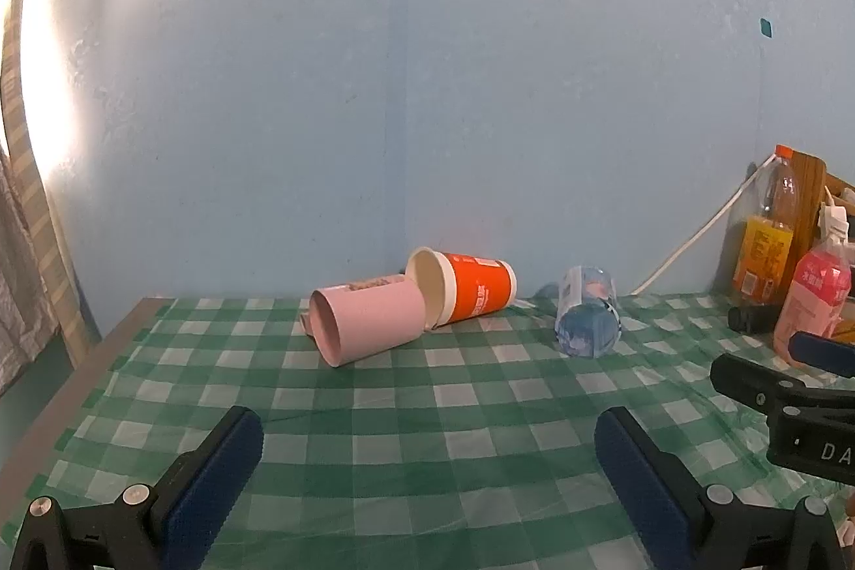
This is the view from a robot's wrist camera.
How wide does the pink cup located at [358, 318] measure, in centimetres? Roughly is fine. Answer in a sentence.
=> The width of the pink cup located at [358, 318] is 7 centimetres.
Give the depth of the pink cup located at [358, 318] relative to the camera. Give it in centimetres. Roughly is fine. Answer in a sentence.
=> From the lens, the pink cup located at [358, 318] is about 35 centimetres away.
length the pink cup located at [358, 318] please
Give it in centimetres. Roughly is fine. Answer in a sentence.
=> The length of the pink cup located at [358, 318] is about 12 centimetres.
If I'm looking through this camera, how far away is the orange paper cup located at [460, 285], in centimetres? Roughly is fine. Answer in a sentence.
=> The orange paper cup located at [460, 285] appears at a camera distance of 41 centimetres.
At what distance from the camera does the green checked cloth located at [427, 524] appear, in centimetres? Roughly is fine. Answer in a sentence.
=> The green checked cloth located at [427, 524] appears at a camera distance of 22 centimetres.
